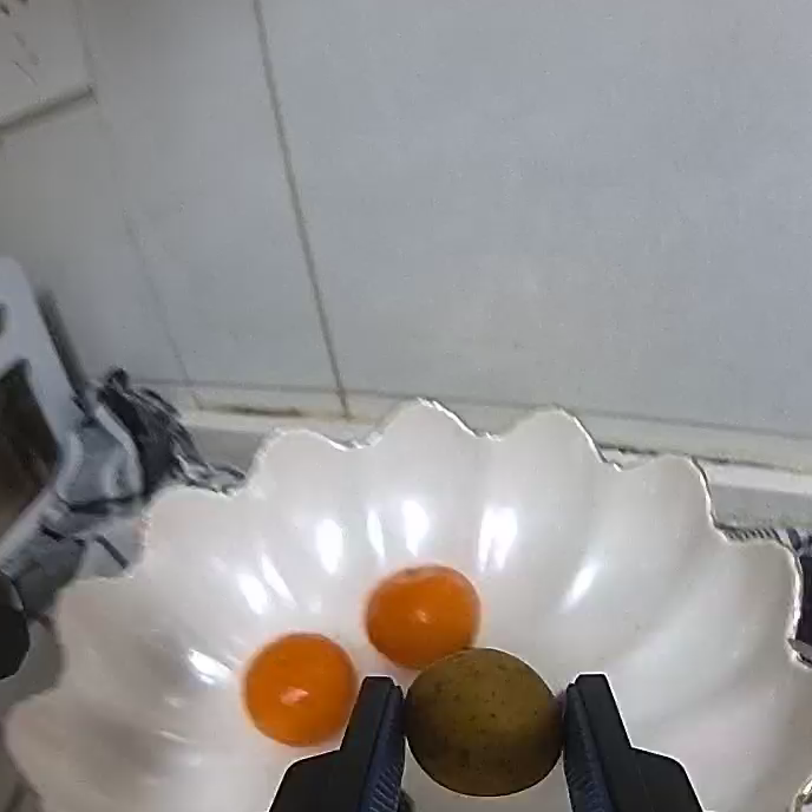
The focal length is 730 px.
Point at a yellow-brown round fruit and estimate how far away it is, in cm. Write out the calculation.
Position in the image: (482, 713)
Opposite edges: (483, 648), (483, 796)
Size in pixels = 796 - 648 = 148 px
Real size: about 2.5 cm
Distance = focal length * real size / size in pixels = 730 * 2.5 / 148 = 12.3 cm
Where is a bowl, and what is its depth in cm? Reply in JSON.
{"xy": [600, 564], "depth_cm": 30.6}
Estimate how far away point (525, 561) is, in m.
0.318
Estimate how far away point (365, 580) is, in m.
0.321
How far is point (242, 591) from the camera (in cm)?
30.6
